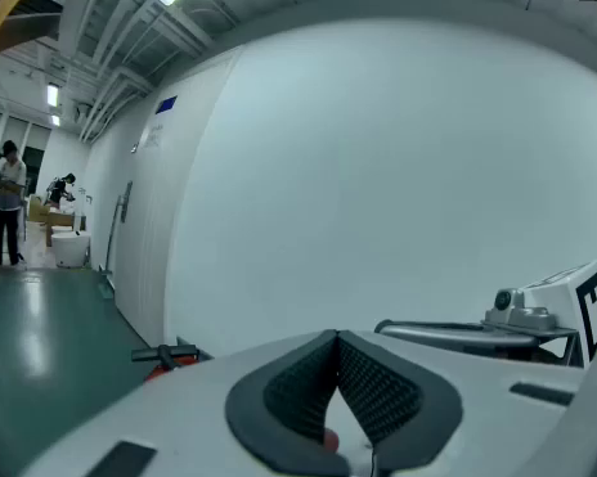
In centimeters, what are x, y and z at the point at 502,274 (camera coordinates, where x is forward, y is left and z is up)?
(37.1, -58.5, -10.9)

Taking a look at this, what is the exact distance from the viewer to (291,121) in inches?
29.17

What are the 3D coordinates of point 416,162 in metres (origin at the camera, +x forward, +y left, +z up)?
(0.512, -0.361, 0.244)

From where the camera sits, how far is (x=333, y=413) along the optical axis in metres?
0.559

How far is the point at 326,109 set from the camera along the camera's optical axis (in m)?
0.670

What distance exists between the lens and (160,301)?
1105mm

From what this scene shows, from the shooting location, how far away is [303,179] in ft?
2.276

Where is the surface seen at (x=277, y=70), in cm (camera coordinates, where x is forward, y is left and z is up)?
(82.0, 14.4, 85.4)

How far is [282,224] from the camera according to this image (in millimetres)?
720

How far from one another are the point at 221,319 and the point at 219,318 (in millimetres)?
17

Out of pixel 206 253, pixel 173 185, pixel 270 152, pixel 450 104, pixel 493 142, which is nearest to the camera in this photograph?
pixel 493 142

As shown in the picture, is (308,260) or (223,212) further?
(223,212)

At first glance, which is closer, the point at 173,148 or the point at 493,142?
the point at 493,142

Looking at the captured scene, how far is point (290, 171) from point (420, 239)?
0.519 m

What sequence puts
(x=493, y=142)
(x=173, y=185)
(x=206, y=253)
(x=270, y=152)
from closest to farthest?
(x=493, y=142) < (x=270, y=152) < (x=206, y=253) < (x=173, y=185)

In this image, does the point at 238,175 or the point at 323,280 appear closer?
the point at 323,280

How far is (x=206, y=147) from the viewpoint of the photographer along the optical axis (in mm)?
983

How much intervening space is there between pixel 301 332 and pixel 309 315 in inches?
2.90

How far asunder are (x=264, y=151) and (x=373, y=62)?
0.591 metres

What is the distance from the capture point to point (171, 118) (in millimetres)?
1234

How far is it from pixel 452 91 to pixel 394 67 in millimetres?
249

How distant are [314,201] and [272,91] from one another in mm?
620

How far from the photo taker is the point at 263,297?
74.1 cm
